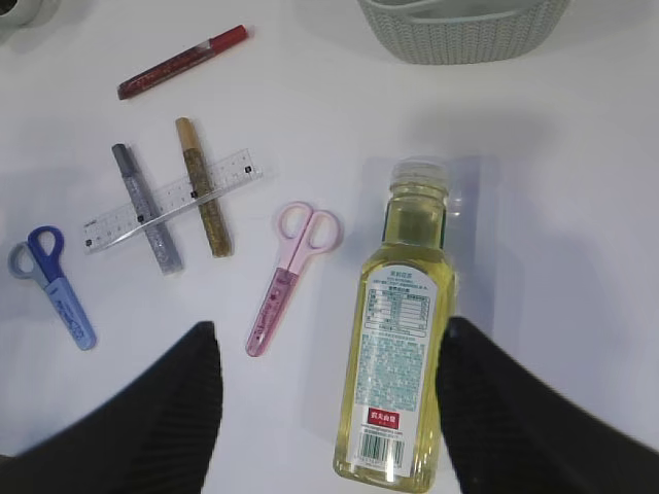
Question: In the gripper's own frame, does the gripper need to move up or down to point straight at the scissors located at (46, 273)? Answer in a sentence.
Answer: To aim directly at the scissors located at (46, 273), the end effector must shift, in its own frame, down.

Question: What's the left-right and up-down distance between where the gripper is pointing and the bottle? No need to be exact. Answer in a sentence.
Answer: Shift 4 centimeters to the right and 16 centimeters down.

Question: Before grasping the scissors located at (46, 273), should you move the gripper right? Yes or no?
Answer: No

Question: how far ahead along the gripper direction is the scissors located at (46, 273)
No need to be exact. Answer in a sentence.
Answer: That'd be 29 centimeters.

